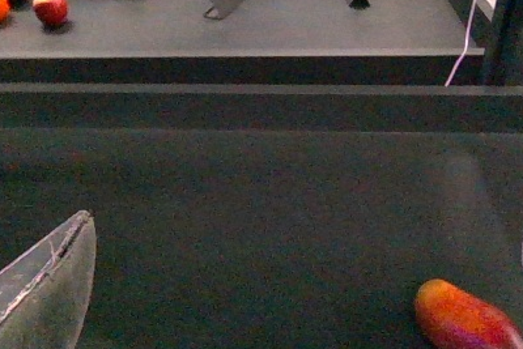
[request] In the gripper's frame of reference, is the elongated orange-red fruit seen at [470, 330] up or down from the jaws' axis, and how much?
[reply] Down: 33.5 cm
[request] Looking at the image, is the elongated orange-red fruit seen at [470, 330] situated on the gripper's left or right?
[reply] Right
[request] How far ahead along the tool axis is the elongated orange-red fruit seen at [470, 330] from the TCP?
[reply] ~23.7 cm
